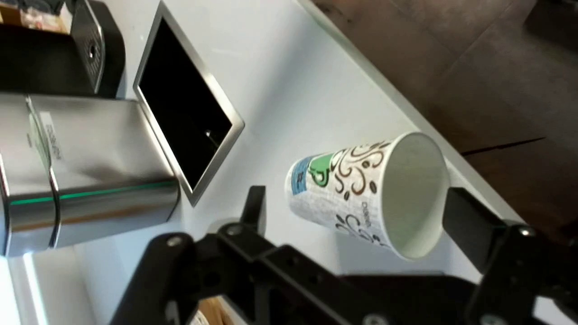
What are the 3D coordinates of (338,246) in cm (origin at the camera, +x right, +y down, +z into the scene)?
(4.8, 8.3, 33.4)

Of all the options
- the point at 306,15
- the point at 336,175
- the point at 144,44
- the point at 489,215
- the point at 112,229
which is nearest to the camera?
the point at 489,215

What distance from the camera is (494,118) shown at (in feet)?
3.156

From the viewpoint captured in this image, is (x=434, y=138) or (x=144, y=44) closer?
(x=434, y=138)

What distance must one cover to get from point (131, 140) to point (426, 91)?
0.911 metres

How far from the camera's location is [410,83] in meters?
1.123

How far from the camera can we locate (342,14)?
1.280m

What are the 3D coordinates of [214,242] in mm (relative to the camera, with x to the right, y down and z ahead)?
(-27, 27, 114)

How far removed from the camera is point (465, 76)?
1004mm

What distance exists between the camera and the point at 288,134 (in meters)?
0.367

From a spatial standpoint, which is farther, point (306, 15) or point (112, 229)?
point (112, 229)

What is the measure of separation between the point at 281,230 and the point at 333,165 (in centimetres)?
17.0

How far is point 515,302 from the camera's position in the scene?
7.5 centimetres

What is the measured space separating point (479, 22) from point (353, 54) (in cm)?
87.9

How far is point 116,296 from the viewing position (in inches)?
31.99

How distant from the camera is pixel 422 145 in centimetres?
23.3

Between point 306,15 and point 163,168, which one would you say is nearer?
point 306,15

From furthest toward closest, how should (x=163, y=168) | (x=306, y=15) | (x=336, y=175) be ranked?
(x=163, y=168)
(x=306, y=15)
(x=336, y=175)

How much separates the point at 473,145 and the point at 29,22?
1.328 metres

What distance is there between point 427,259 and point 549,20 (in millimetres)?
926

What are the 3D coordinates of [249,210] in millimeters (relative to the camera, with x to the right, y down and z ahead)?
(-17, 18, 132)

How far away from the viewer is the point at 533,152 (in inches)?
35.70

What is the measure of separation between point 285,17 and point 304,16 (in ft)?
0.093
